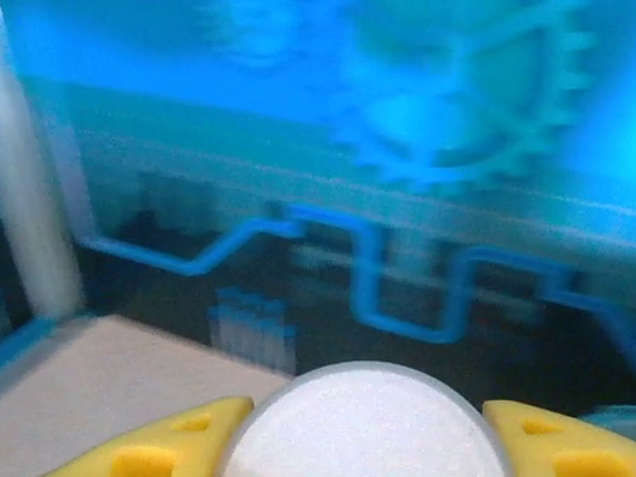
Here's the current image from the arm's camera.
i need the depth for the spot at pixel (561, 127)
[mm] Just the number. 514
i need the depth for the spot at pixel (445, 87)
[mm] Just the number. 546
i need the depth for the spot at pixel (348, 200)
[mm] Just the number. 660
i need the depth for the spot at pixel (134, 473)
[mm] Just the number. 76
